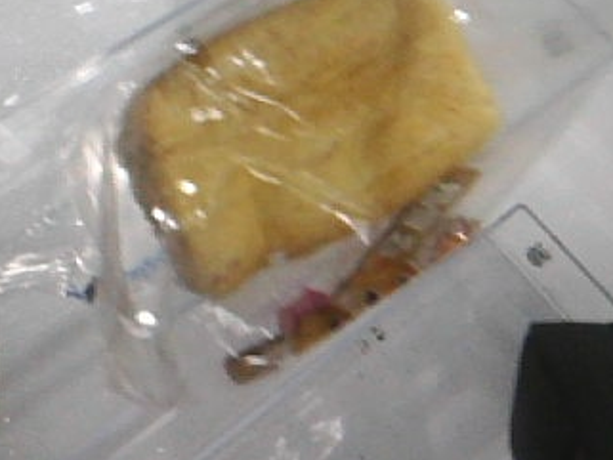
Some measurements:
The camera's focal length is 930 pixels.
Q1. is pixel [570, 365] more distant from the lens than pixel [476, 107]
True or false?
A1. false

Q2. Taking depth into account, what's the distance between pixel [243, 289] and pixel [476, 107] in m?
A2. 0.058

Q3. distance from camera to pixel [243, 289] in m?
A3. 0.169

